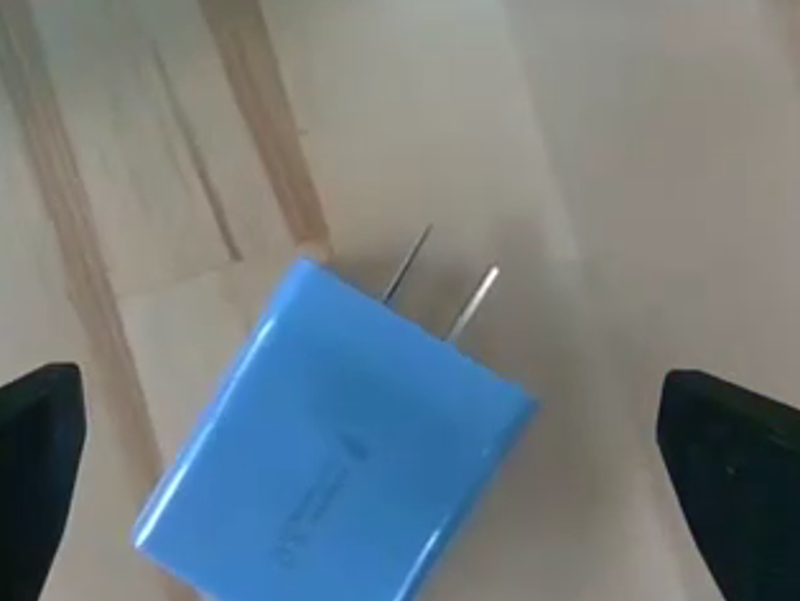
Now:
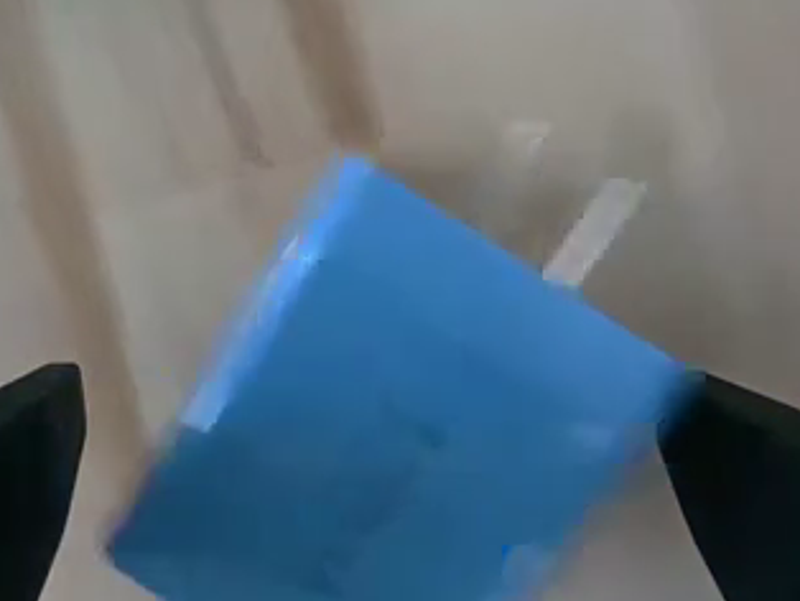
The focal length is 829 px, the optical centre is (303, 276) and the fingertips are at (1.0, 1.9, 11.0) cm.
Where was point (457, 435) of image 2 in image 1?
[375, 450]
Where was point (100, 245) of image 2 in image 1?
[122, 323]
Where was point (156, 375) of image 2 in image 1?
[167, 420]
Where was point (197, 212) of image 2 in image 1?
[194, 297]
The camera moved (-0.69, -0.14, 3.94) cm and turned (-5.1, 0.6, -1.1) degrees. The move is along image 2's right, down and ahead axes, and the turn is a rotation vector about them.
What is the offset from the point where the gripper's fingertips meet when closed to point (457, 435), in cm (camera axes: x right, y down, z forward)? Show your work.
Match in image 1: (375, 450)
Lens distortion: small
Without the rotation = (375, 450) rotated by (5.1, -0.6, 1.1) degrees = (363, 375)
Parallax in x = 363 - 457 = -94 px
Pixels from centre = 363 - 303 = 60 px
Depth = (focal length × move right - pixels from centre × move ahead) / parallax = (829 × (-0.69) - 60 × 3.94) / (-94) = (-572.01 - 236.4) / (-94) = -808.41 / (-94) = 8.6 cm
Right of the camera = (x - centre x) × depth / focal length = (457 - 303) × 8.6 / 829 = 1.6 cm
Down from the camera = (y - centre y) × depth / focal length = (435 - 276) × 8.6 / 829 = 1.6 cm
From the fingertips = (right, down, depth) - fingertips = (1.6, 1.6, 8.6) - (1.0, 1.9, 11.0) = (0.6, -0.3, -2.4) cm
Is that point where the fingertips would close? maybe
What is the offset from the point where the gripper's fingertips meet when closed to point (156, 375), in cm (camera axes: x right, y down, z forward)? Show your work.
Match in image 1: (167, 420)
Lens distortion: small
Without the rotation = (167, 420) rotated by (5.1, -0.6, 1.1) degrees = (158, 342)
Parallax in y = 342 - 375 = -33 px
Pixels from centre = 342 - 276 = 66 px
Depth = (focal length × move down - pixels from centre × move ahead) / parallax = (829 × (-0.14) - 66 × 3.94) / (-33) = (-116.06 - 260.04) / (-33) = -376.1 / (-33) = 11.4 cm
Right of the camera = (x - centre x) × depth / focal length = (156 - 303) × 11.4 / 829 = -2.0 cm
Down from the camera = (y - centre y) × depth / focal length = (375 - 276) × 11.4 / 829 = 1.4 cm
From the fingertips = (right, down, depth) - fingertips = (-2.0, 1.4, 11.4) - (1.0, 1.9, 11.0) = (-3.0, -0.5, 0.4) cm
Is that point where the fingertips would close? maybe
